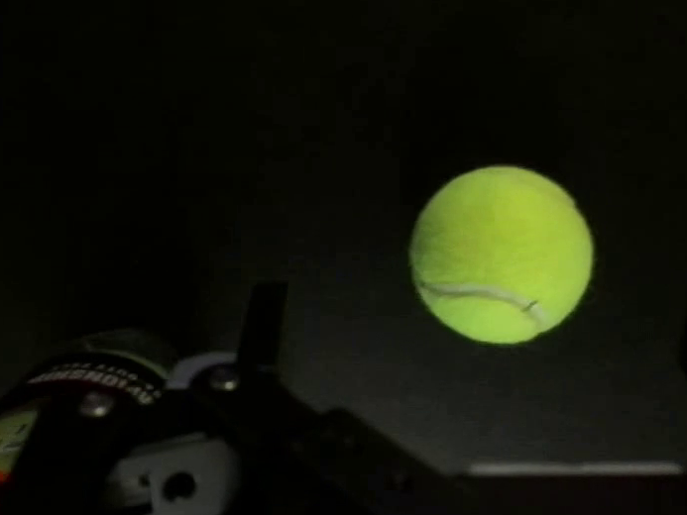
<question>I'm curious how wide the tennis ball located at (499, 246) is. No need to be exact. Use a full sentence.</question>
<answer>In reality, the tennis ball located at (499, 246) is 65 mm wide.</answer>
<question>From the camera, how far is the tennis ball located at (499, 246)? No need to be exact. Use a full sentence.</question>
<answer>The tennis ball located at (499, 246) has a depth from the camera of 251 mm.</answer>
